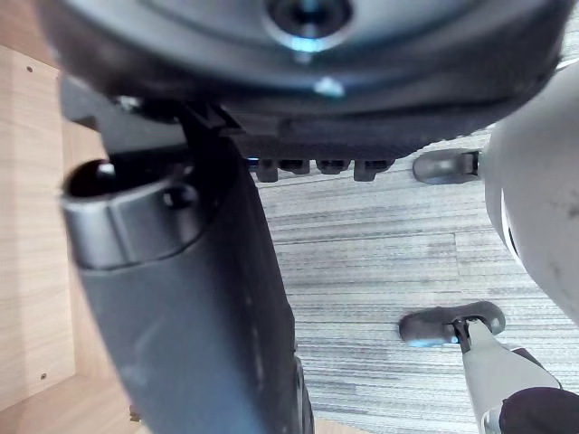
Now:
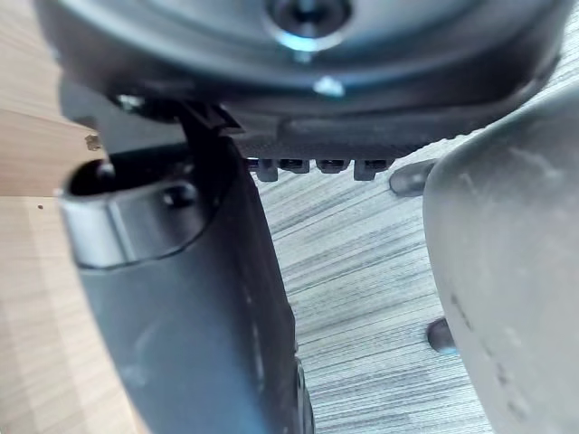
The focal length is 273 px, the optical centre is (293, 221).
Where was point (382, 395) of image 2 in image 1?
[335, 362]
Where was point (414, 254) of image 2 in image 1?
[413, 240]
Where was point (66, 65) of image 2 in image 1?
on the gripper
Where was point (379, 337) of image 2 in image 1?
[351, 308]
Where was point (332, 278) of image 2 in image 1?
[324, 240]
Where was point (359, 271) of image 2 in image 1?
[353, 241]
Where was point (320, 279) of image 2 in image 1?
[311, 238]
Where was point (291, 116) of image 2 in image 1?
on the gripper
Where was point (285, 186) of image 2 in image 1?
hidden
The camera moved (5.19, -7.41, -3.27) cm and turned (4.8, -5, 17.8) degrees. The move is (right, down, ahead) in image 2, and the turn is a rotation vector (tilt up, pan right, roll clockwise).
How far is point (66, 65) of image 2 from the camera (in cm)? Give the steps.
Same point in image 1: it moves with the camera, so can't triangulate
Estimated depth: about 5.2 cm
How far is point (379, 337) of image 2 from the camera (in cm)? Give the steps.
Same point in image 1: (351, 308)
Lens distortion: small
Without the rotation = (351, 308) rotated by (-4.8, 5, -17.8) degrees = (407, 309)
Disparity in x = 407 - 379 = 28 px
Pixels from centre = 407 - 293 = 114 px
Depth = (focal length * move right - pixels from centre * move ahead) / disparity = (273 * 5.19 - 114 * (-3.27)) / 28 = (1416.87 - (-372.78)) / 28 = 1789.65 / 28 = 63.9 cm
